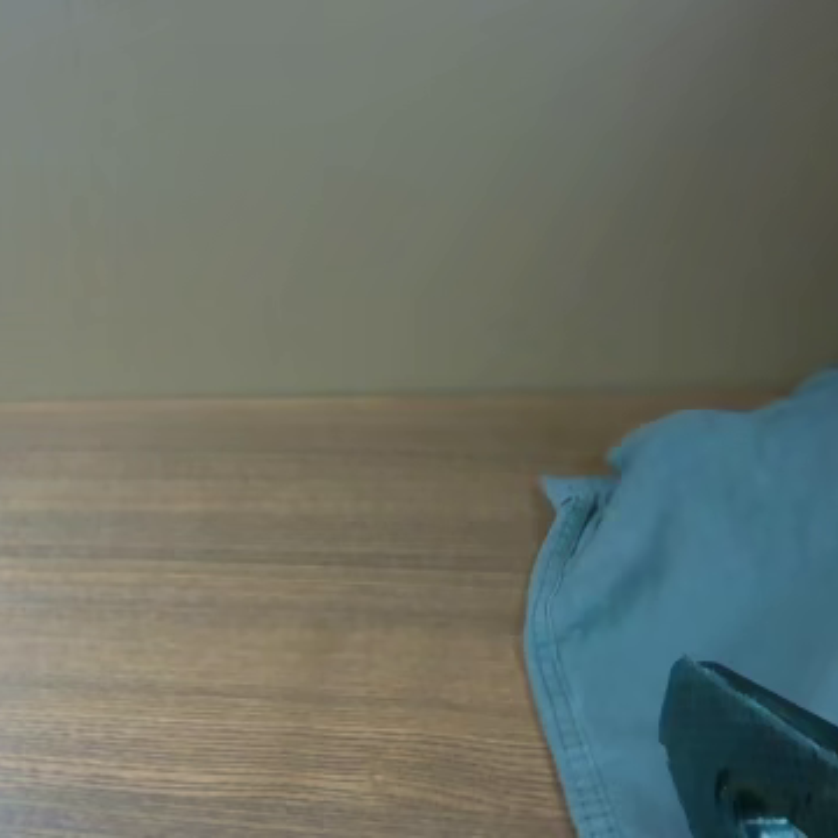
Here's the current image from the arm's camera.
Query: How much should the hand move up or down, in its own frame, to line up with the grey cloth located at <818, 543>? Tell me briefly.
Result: It's 5.0 inches down in the gripper's frame.
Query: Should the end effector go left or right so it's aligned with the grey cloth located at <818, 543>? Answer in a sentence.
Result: To bring the tool in line with the grey cloth located at <818, 543>, nudge it right.
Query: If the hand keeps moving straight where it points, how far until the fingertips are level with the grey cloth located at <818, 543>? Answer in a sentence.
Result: The forward distance from the fingertips along the tool axis to the grey cloth located at <818, 543> is 8.7 inches.
